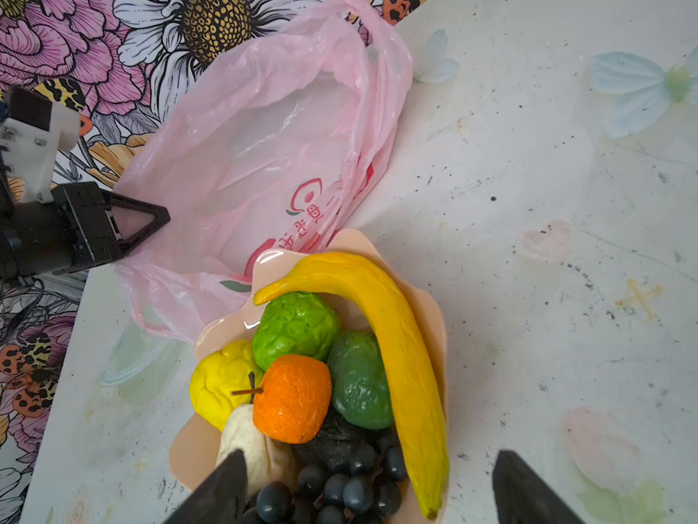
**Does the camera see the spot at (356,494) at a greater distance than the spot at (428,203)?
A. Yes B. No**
B

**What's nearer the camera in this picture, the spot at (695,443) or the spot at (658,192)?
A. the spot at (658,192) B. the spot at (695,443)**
B

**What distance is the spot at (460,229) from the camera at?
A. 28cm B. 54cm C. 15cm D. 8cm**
A

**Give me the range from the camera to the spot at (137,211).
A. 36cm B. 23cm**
A

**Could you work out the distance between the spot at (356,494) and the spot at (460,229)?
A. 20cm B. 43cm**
A

